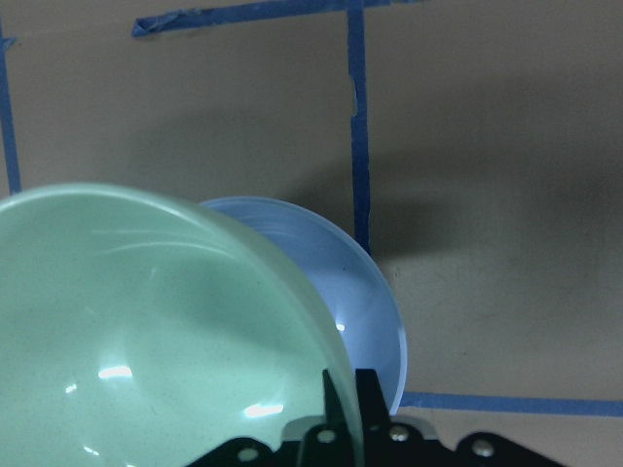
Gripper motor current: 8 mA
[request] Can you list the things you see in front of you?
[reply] Two bowls, blue tape, a gripper
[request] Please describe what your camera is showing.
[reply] A pale green bowl is close to the camera, partly covering a blue bowl on a flat surface marked with strips of blue tape, with a dark gripper at the bottom edge.
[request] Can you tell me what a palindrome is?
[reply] A palindrome is a word or phrase that reads the same forwards and backwards, such as 'level'.
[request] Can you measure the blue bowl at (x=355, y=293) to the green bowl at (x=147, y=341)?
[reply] 111 mm
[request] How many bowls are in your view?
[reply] Two
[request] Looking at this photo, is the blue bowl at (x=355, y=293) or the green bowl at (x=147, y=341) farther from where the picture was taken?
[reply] The blue bowl
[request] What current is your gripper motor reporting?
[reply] My gripper motor is reporting a current of 8 mA.
